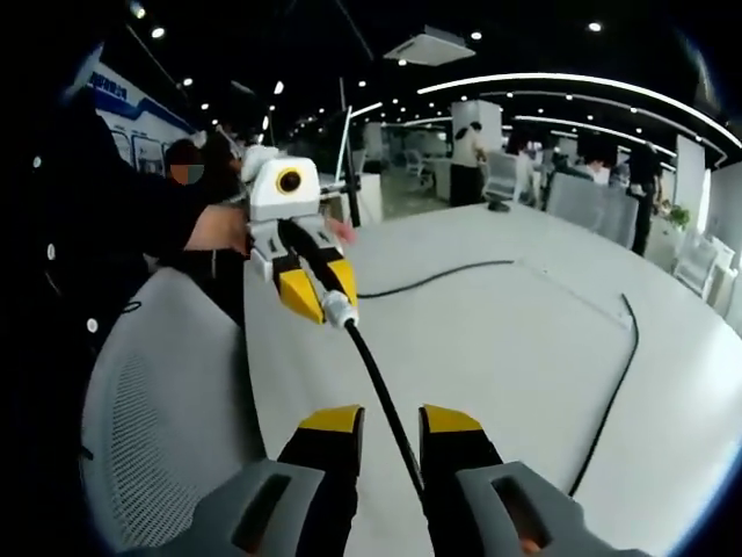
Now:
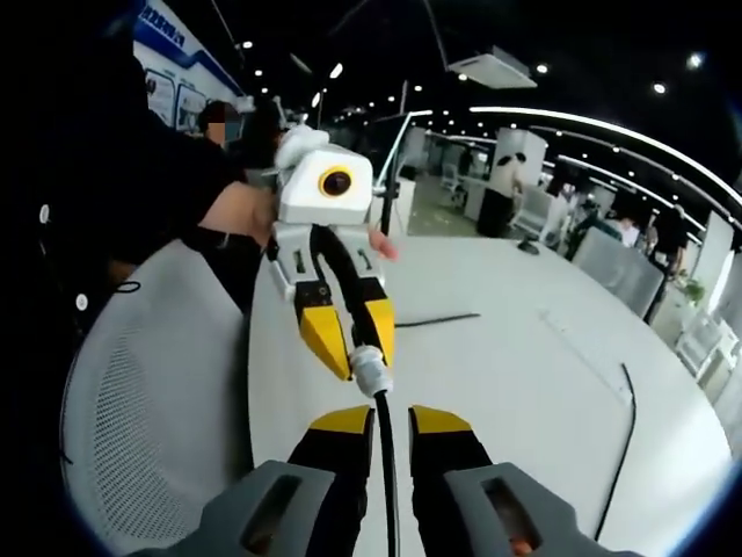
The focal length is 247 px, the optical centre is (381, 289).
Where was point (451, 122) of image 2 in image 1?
[403, 109]
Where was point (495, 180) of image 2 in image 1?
[458, 154]
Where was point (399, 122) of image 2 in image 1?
[343, 118]
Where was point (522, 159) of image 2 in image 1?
[478, 127]
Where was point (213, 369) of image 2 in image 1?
[219, 374]
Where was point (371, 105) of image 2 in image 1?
[321, 111]
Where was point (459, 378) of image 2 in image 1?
[446, 331]
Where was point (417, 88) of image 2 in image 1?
[361, 84]
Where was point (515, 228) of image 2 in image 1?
[488, 196]
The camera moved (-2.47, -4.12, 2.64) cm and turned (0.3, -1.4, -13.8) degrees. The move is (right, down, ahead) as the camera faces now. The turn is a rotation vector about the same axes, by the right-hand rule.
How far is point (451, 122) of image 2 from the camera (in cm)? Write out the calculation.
Match in image 1: (403, 109)
Lens distortion: too large to triangulate
Depth by eye ≈ 471.8 cm
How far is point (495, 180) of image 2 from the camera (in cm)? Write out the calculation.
Match in image 1: (458, 154)
Lens distortion: too large to triangulate
Depth by eye ≈ 310.4 cm
